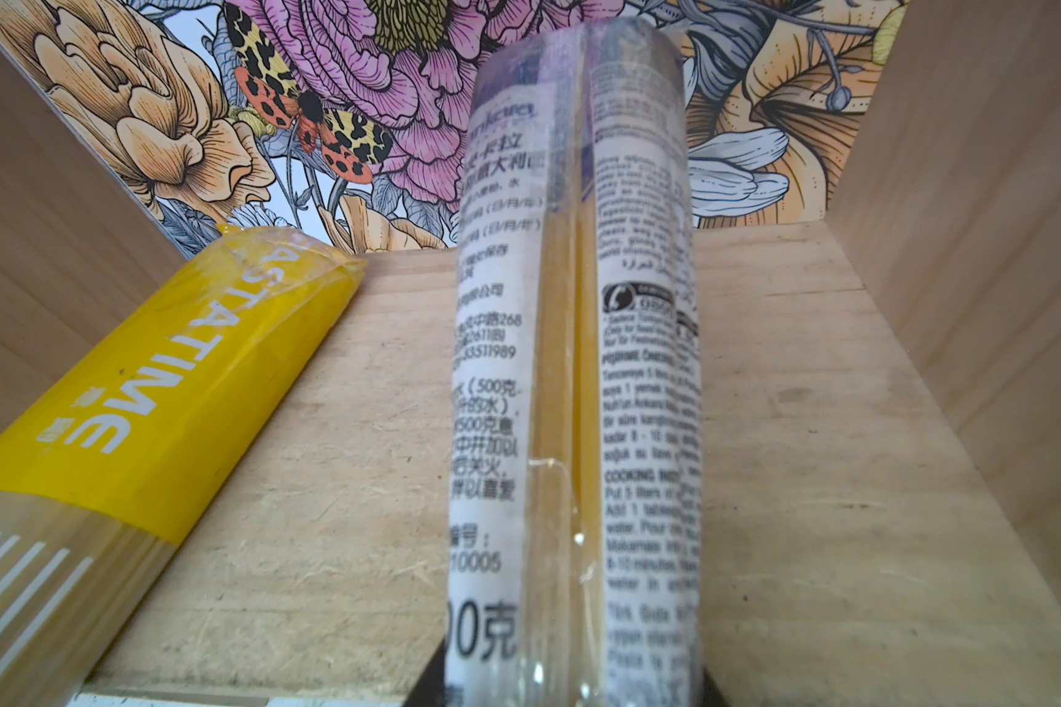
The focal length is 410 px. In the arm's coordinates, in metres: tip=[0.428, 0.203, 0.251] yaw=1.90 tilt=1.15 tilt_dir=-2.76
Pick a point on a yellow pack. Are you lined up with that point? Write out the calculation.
Yellow pack: pixel (131, 442)
Where the gripper would land if lowered vertically: (570, 646)
Error right in the picture: about -0.141 m
Error up in the picture: about 0.054 m
Picture right, in the arm's axes = (cos(yaw), sin(yaw)) = (cos(1.90), sin(1.90)) = (-0.323, 0.946)
Picture up, in the arm's axes = (-sin(yaw), cos(yaw)) = (-0.946, -0.323)
Move = error right * picture right + error up * picture up = -0.141 * (-0.323, 0.946) + 0.054 * (-0.946, -0.323) = (-0.006, -0.151) m
Goal = tip + move = (0.428, 0.203) + (-0.006, -0.151) = (0.422, 0.052) m
Distance to move = sqrt((-0.006)^2 + (-0.151)^2) = 0.151 m
Lined up (within 0.02 m)? 0.151 >= 0.02, so no
